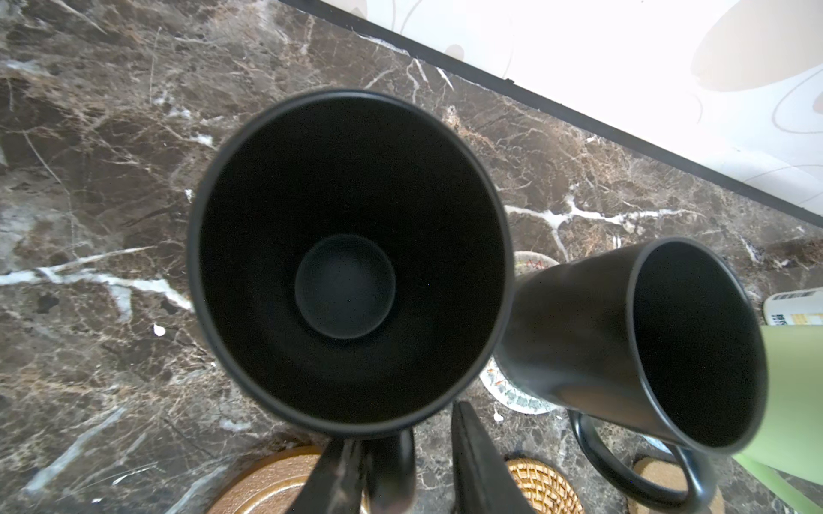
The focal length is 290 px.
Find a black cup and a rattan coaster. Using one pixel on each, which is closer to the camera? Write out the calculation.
Black cup: at (632, 341), depth ≈ 10.7 cm
Rattan coaster: at (544, 486), depth ≈ 19.0 cm
Compare the depths: 10.7 < 19.0
Closer: black cup
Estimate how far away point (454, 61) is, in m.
0.26
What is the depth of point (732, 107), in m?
0.28
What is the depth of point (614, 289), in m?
0.12
